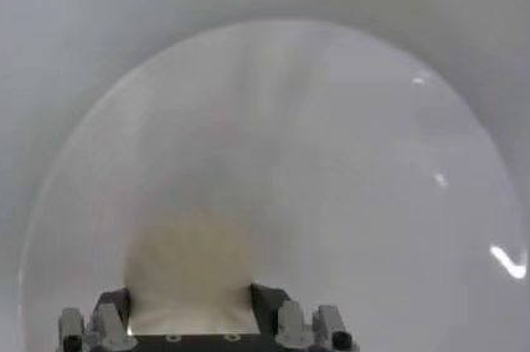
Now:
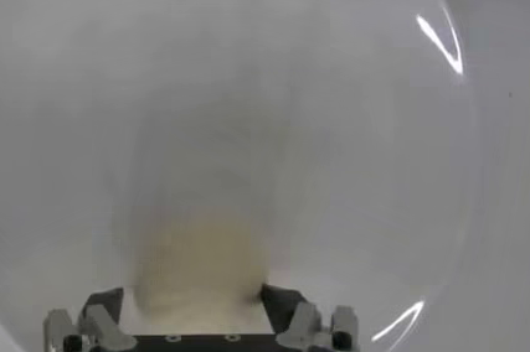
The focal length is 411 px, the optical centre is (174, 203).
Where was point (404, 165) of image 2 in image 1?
[451, 291]
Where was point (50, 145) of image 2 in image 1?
[116, 284]
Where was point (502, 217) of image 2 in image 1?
out of view
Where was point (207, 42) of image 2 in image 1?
[264, 181]
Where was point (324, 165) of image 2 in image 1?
[373, 291]
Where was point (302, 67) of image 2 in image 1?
[352, 200]
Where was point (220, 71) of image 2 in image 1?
[275, 207]
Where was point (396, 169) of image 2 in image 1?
[443, 294]
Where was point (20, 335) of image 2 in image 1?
out of view
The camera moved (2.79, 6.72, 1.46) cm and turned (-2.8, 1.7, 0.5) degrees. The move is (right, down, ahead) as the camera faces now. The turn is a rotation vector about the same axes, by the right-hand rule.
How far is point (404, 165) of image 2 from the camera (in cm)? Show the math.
Match in image 1: (451, 291)
Lens distortion: small
Without the rotation = (451, 291) rotated by (2.8, -1.7, -0.5) degrees = (432, 266)
Parallax in y = 266 - 165 = 101 px
Pixels from centre = 266 - 203 = 63 px
Depth = (focal length * move down - pixels from centre * move ahead) / parallax = (411 * 6.72 - 63 * 1.46) / 101 = (2761.92 - 91.98) / 101 = 2669.94 / 101 = 26.4 cm
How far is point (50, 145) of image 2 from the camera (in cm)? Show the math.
Match in image 1: (116, 284)
Lens distortion: small
Without the rotation = (116, 284) rotated by (2.8, -1.7, -0.5) degrees = (105, 264)
Parallax in y = 264 - 145 = 119 px
Pixels from centre = 264 - 203 = 61 px
Depth = (focal length * move down - pixels from centre * move ahead) / parallax = (411 * 6.72 - 61 * 1.46) / 119 = (2761.92 - 89.06) / 119 = 2672.86 / 119 = 22.5 cm
